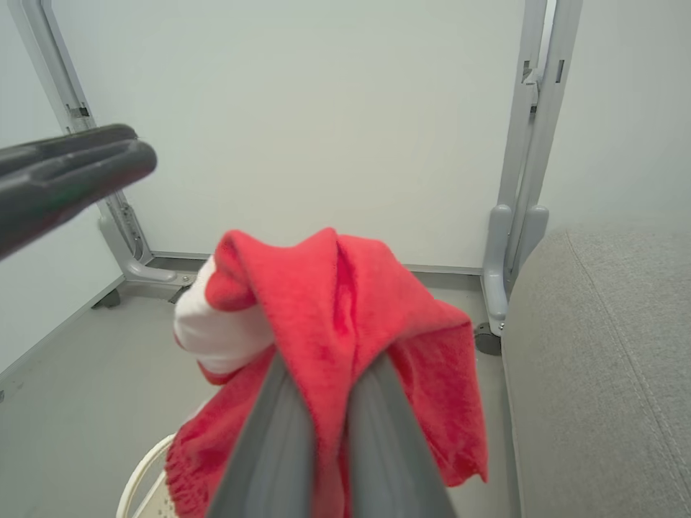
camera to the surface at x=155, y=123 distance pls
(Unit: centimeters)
approximately 80.0 cm
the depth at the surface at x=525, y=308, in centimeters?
approximately 47.3 cm
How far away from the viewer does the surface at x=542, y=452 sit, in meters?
approximately 0.346 m
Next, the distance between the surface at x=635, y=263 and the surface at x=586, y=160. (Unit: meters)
approximately 0.388 m
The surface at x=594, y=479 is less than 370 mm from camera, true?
yes
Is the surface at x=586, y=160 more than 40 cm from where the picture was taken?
yes
